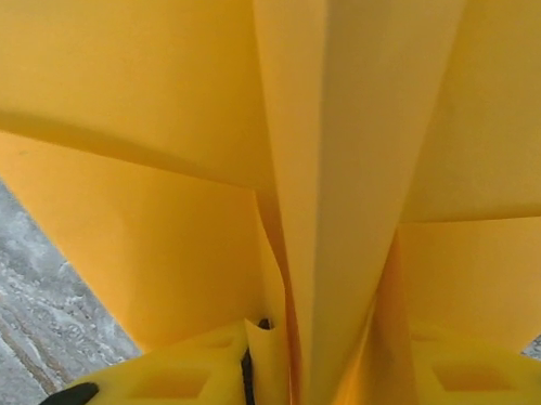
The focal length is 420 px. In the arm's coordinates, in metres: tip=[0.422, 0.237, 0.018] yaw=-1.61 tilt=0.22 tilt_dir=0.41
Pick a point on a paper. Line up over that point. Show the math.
Paper: pixel (196, 87)
Where the gripper would land: (321, 337)
Gap right in the image ≈ -0.020 m
Gap up in the image ≈ 0.054 m
Image right, in the arm's axes = (cos(yaw), sin(yaw)) = (cos(-1.61), sin(-1.61)) = (-0.039, -0.999)
Image up, in the arm's axes = (-sin(yaw), cos(yaw)) = (0.999, -0.039)
Move = gap right · image right + gap up · image up = -0.020 · (-0.039, -0.999) + 0.054 · (0.999, -0.039) = (0.055, 0.018) m
Goal = tip + move = (0.422, 0.237) + (0.055, 0.018) = (0.477, 0.255) m
Length of the move = √(0.055² + 0.018²) = 0.058 m
Lined up already (within 0.02 m)? 0.058 ≥ 0.02, so no
